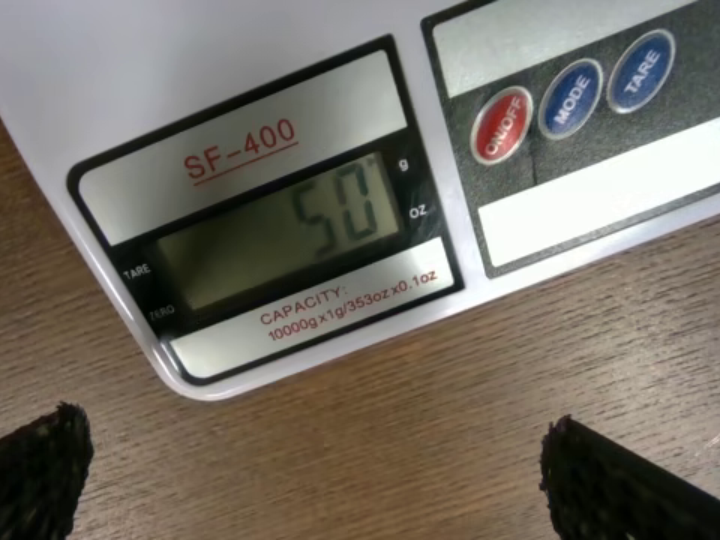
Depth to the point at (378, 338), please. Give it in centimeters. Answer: 11.4
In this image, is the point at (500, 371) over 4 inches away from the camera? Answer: yes
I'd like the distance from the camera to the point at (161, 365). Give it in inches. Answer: 4.3
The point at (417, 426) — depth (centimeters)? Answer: 13.9
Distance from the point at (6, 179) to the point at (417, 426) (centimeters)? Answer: 12.3
